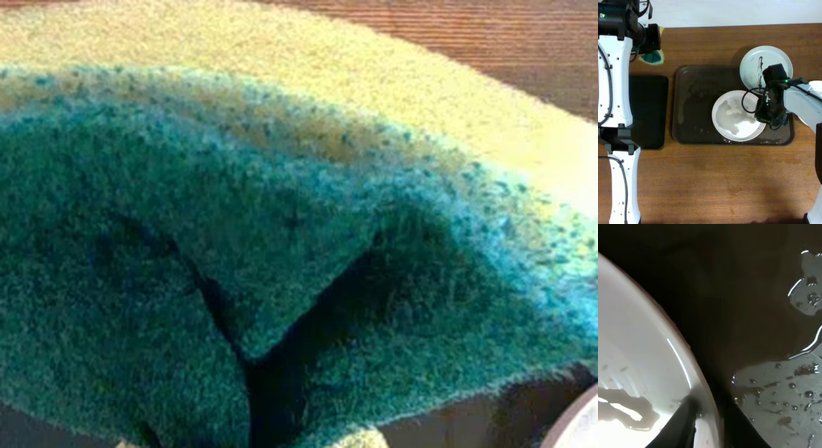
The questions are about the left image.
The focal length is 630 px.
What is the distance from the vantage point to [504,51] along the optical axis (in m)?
0.346

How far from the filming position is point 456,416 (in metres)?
0.344

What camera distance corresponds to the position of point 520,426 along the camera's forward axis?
352 millimetres

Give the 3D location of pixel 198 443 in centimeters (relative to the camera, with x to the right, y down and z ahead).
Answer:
(-1.2, 2.5, 7.1)

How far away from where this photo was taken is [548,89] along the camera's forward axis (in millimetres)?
352

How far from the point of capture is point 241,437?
0.233ft

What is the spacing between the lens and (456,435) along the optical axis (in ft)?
1.130

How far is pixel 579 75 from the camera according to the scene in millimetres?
356

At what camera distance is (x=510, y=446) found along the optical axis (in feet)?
1.152

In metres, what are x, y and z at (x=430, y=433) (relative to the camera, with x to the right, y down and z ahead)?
(0.069, 0.112, 0.341)

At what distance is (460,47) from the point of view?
0.341 metres

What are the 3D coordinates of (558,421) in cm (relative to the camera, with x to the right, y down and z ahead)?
(13.5, 10.4, 34.0)
